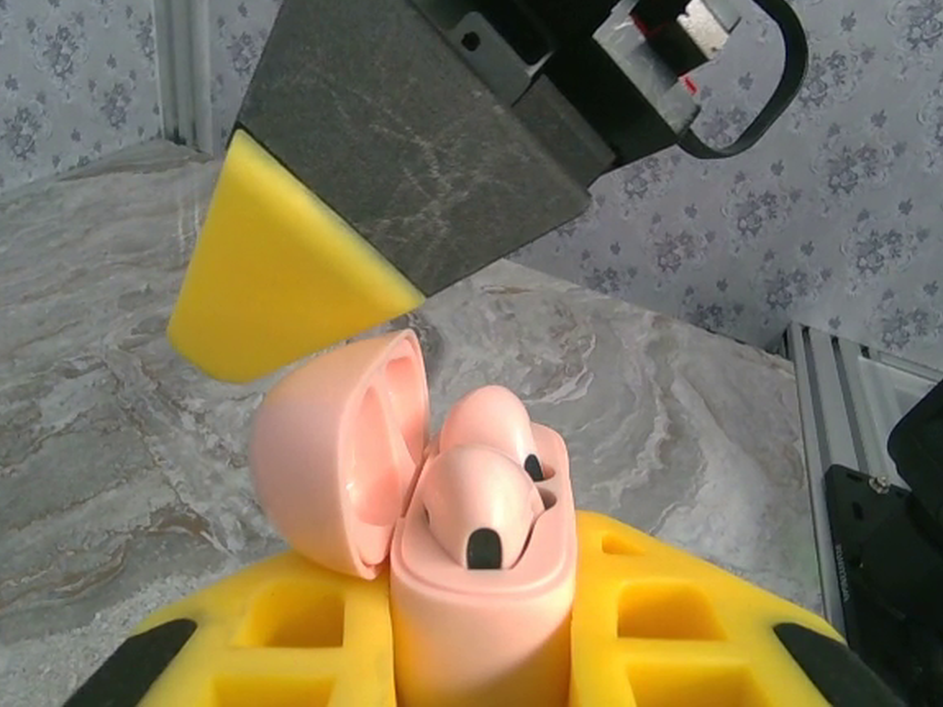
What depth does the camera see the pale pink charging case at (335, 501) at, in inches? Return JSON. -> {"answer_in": 2.4}
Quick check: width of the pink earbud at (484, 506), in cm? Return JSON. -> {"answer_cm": 1.4}
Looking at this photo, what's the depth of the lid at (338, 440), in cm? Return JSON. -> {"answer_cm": 6.4}
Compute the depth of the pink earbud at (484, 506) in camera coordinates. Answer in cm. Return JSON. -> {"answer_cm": 6.5}
